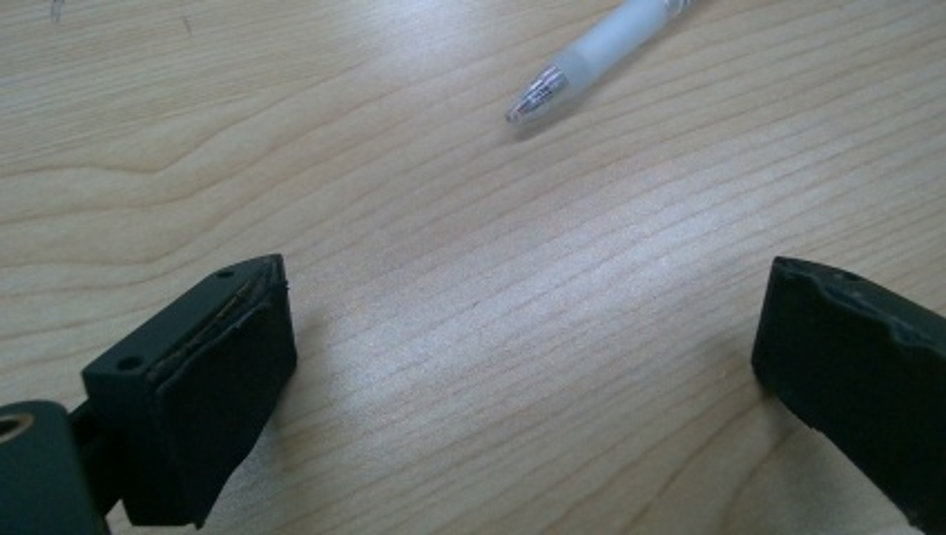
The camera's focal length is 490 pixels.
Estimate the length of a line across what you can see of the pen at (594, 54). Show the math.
True size: about 1.1 cm
Edge pixels: (580, 36), (606, 69)
Apparent size = sqrt((606 - 580)^2 + (69 - 36)^2) = 42 px
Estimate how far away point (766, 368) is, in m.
0.091
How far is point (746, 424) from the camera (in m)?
0.091
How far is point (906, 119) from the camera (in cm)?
12.1
